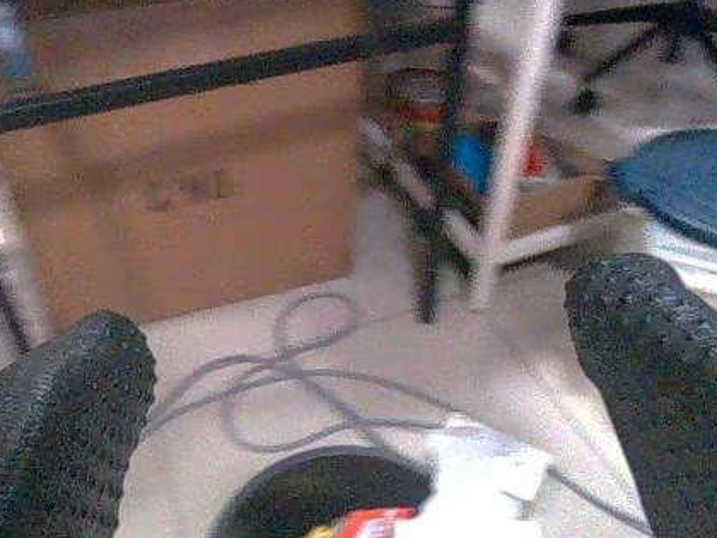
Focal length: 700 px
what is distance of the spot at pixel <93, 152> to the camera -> 86.2cm.
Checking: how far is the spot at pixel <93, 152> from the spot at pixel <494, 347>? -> 64.7cm.
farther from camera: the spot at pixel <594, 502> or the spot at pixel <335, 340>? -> The spot at pixel <335, 340>.
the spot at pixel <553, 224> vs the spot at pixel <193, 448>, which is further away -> The spot at pixel <553, 224>.
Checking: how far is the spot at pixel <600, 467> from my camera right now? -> 94.2cm.
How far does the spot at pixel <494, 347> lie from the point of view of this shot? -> 108.3cm.
